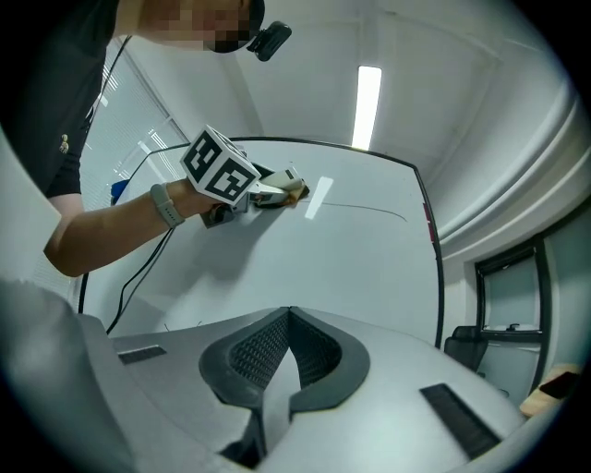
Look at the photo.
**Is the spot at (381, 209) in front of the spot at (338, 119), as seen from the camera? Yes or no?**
Yes.

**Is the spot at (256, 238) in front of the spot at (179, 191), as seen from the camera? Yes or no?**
No.

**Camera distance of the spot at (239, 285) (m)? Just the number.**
0.257

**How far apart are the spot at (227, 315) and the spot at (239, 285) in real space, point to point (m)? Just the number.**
0.063

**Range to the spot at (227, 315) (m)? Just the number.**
0.231

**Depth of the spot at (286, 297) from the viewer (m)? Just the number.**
0.247

